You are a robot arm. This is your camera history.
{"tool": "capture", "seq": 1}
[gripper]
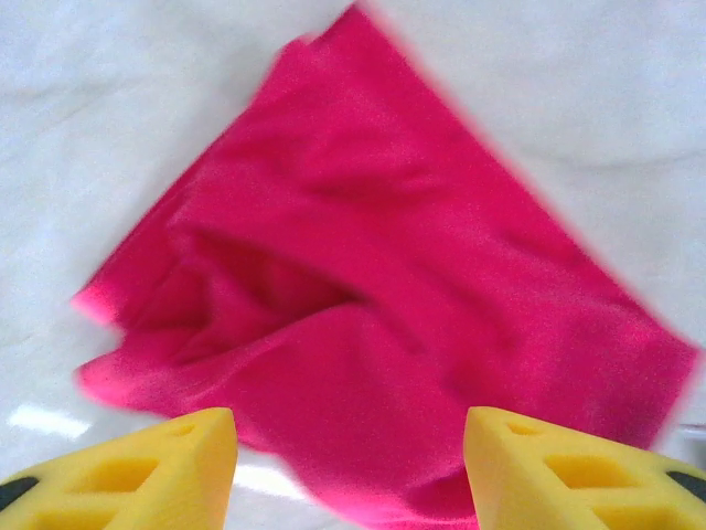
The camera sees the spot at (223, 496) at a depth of eighty-five millimetres.
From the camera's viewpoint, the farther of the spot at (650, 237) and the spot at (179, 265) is the spot at (650, 237).
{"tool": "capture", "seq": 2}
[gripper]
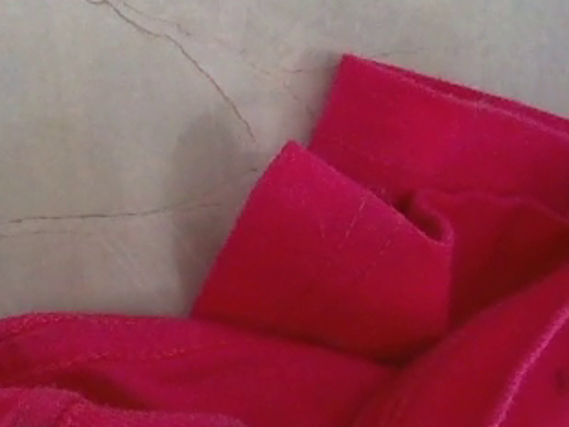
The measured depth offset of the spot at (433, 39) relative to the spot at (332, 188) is thirty millimetres.
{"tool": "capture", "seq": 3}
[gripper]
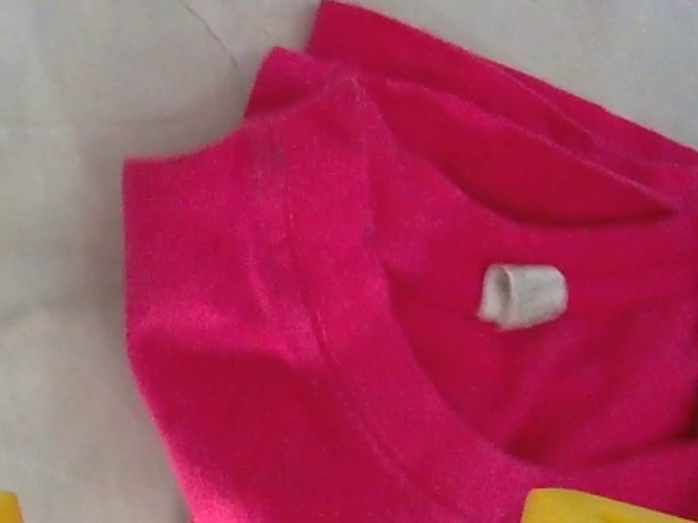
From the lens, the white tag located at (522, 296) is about one hundred ninety-seven millimetres away.
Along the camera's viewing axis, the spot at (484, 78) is two hundred one millimetres out.
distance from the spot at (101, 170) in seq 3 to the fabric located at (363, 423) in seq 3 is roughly ninety millimetres
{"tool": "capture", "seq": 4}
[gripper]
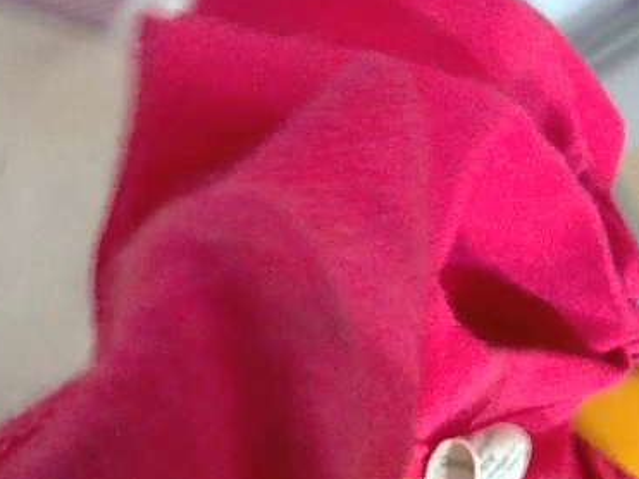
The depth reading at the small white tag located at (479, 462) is one hundred fourteen millimetres.
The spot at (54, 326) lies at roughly three hundred forty-nine millimetres from the camera.
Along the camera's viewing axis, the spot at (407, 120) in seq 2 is one hundred forty-two millimetres out.
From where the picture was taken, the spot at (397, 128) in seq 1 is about two hundred twenty-four millimetres away.
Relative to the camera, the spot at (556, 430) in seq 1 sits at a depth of seventy-seven millimetres.
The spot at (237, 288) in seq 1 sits one hundred ninety-two millimetres from the camera.
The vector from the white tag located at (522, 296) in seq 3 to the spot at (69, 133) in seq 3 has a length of one hundred twenty-eight millimetres.
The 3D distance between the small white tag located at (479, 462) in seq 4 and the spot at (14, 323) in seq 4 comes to two hundred eighty-five millimetres.
